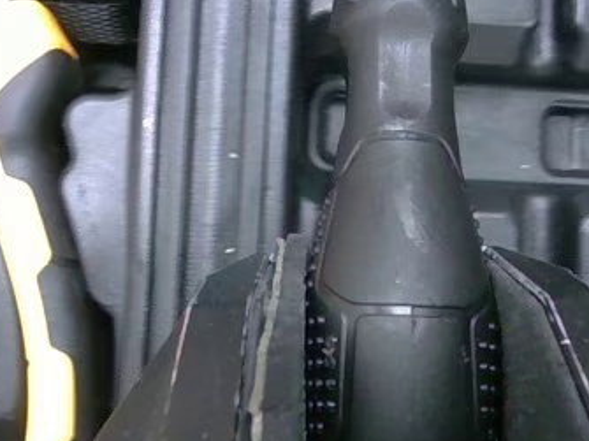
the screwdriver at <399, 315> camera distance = 7.5cm
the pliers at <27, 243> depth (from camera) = 12.0cm
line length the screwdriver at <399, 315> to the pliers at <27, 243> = 7.3cm
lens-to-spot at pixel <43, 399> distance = 11.9cm
